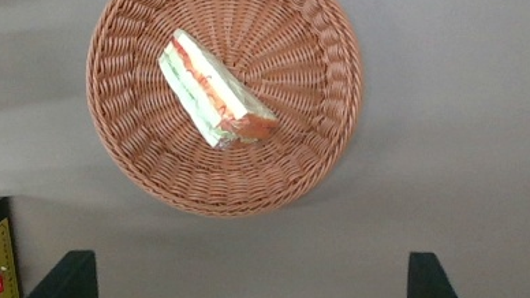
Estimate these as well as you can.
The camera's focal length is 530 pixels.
Is the gripper located left or right of the reddish-brown wicker basket at pixel (306, 17) in the camera view?
a: left b: right
Answer: a
vertically in the picture, does the reddish-brown wicker basket at pixel (306, 17) go down or up to reach the sandwich?
a: down b: up
Answer: a
For the sandwich, the stationary target, which direction must the reddish-brown wicker basket at pixel (306, 17) be moved horizontally in the image?
a: right b: left
Answer: b
